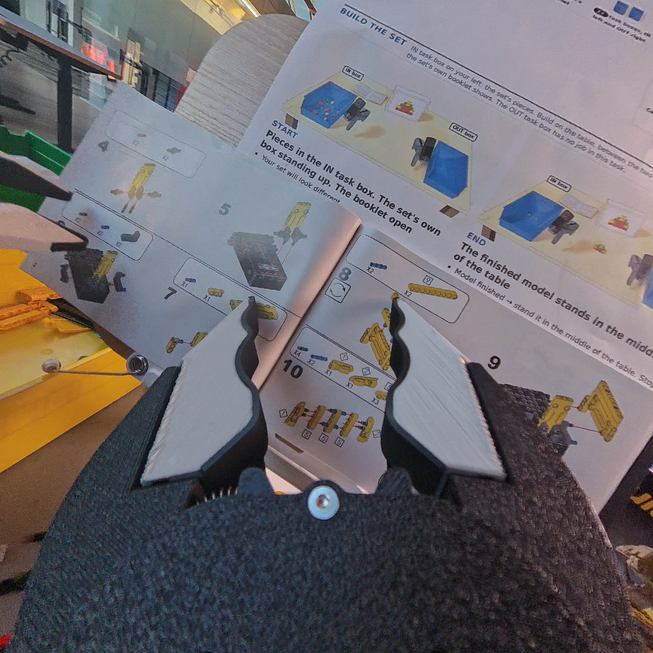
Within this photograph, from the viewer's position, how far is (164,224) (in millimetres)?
157

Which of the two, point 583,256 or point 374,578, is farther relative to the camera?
point 583,256

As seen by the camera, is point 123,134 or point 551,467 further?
point 123,134

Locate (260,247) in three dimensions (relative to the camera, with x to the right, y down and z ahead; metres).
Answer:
(-0.036, -0.043, 0.150)

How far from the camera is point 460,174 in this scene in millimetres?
155

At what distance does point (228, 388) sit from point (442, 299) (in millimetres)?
122

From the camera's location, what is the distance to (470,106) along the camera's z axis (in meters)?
0.16

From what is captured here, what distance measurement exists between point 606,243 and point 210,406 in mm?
209

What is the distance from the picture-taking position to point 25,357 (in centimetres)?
28.5

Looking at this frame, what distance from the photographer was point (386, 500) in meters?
0.05

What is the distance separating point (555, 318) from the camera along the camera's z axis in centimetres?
15.0

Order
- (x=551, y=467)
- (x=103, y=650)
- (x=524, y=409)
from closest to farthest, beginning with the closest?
(x=103, y=650) → (x=551, y=467) → (x=524, y=409)

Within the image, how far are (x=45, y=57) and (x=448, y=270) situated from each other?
696.9cm

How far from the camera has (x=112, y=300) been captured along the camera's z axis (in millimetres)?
157

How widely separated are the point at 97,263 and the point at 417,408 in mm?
190

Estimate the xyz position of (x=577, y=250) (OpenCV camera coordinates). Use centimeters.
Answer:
(13.7, -4.1, 14.9)

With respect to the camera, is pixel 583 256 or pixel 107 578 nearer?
pixel 107 578

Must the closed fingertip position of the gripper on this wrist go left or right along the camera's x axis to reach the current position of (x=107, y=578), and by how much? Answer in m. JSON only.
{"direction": "left", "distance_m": 0.034}

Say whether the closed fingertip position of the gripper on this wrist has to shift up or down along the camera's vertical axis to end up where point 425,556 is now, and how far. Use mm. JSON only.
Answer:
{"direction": "down", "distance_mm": 52}

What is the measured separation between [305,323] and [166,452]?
0.327 ft

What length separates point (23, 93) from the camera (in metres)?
3.12

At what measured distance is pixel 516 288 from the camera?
152 millimetres

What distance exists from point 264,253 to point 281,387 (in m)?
0.07

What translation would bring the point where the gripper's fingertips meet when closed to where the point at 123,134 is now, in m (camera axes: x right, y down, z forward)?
(-0.122, -0.101, 0.012)

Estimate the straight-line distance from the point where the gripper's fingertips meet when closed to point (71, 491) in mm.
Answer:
120

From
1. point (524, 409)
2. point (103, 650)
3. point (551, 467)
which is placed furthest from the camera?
point (524, 409)

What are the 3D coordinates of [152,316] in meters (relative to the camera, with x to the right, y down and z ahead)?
(-0.098, -0.006, 0.154)
